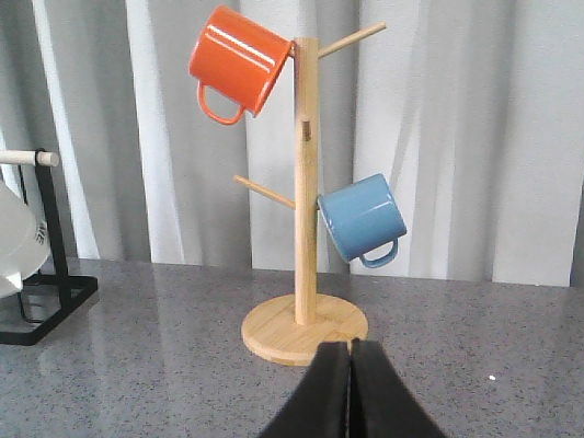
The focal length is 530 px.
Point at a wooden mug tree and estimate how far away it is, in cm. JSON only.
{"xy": [283, 331], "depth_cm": 54.2}
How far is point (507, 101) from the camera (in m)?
0.609
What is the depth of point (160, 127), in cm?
63.2
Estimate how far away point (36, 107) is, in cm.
67.4
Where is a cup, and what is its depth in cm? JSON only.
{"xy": [237, 59], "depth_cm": 43.6}
